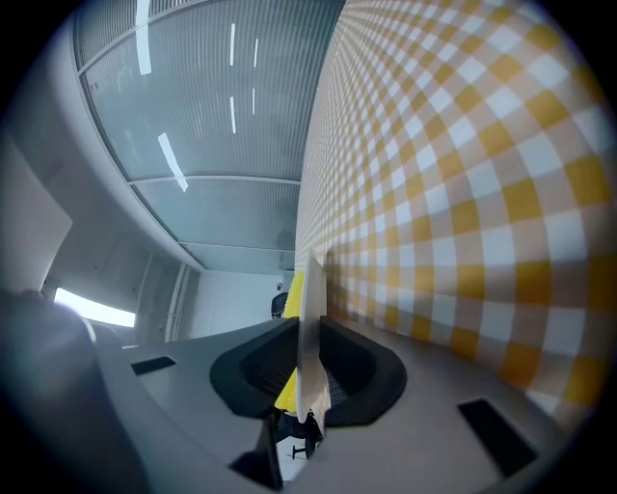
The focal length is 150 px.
1. Estimate depth: the spot at pixel 243,120. (Unit: centimetres)
62.5 centimeters
2. how much further back is the spot at pixel 231,298 compared to the spot at pixel 235,143
(Unit: centimetres)
180.2 centimeters
3. What depth would a depth sensor at the camera report for the spot at pixel 350,215? (Unit: centimetres)
12.9 centimeters
4. Let me check the distance from the spot at pixel 350,215 to the spot at pixel 290,268. (Unit: centimetres)
248.3 centimeters
5. what is the distance from camera to the spot at pixel 290,268 minus the distance to the spot at pixel 392,288
(Unit: centimetres)
247.5 centimeters
6. Quick sanity check: the spot at pixel 239,291 more than 400 centimeters out from the camera?
no
7. Give me the direct distance from the spot at pixel 243,120 to the spot at pixel 239,291. (Unit: centimetres)
274.8 centimeters
